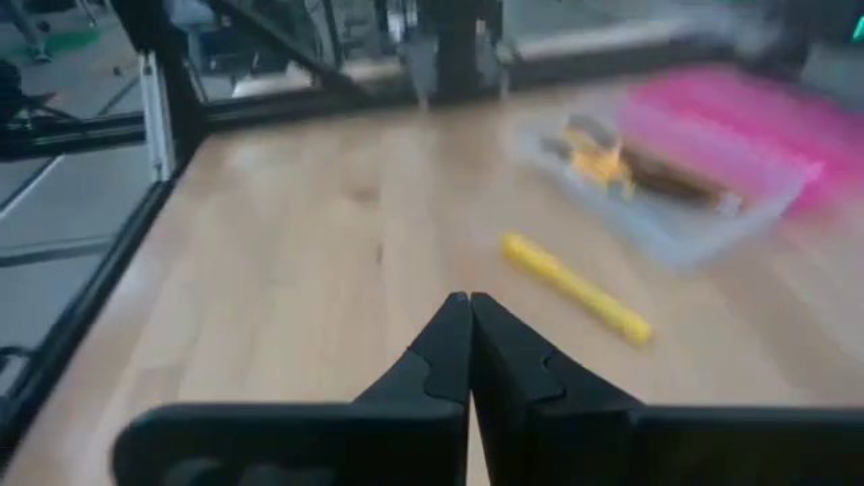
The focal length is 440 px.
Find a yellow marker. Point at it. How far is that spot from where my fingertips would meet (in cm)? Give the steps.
Where the fingertips would meet: at (473, 314), depth ~ 10.9 cm
Yellow marker: at (623, 319), depth ~ 29.0 cm
Ahead = object depth - fingertip depth = 29.0 - 10.9 = 18.1 cm
Right of the fingertips ~ 11.7 cm
Down from the fingertips ~ 3.4 cm
Straight-line distance = sqrt(ahead**2 + right**2 + down**2) = sqrt(18.1**2 + 11.7**2 + 3.4**2) = 21.8 cm
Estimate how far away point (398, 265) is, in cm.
35.6
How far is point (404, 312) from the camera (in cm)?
31.8
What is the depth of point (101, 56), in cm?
350.4
